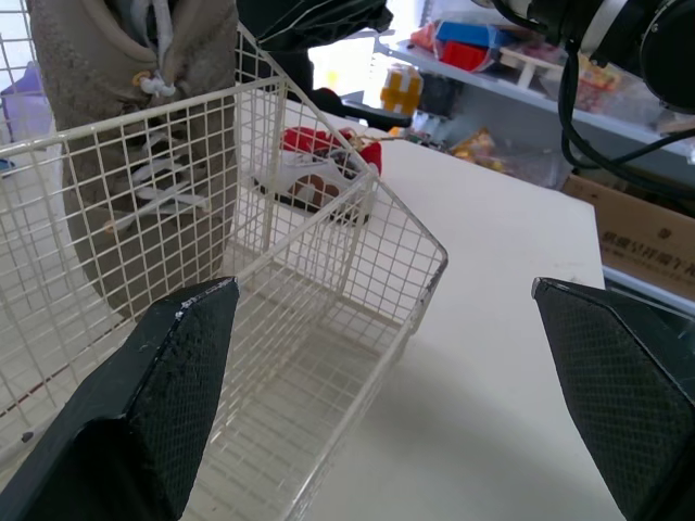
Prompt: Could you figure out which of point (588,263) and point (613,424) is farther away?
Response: point (588,263)

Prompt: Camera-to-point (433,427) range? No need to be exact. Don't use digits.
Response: three hundred seven millimetres

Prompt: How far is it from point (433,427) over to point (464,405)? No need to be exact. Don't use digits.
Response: thirty-five millimetres

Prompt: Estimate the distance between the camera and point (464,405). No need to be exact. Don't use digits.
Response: three hundred twenty-eight millimetres

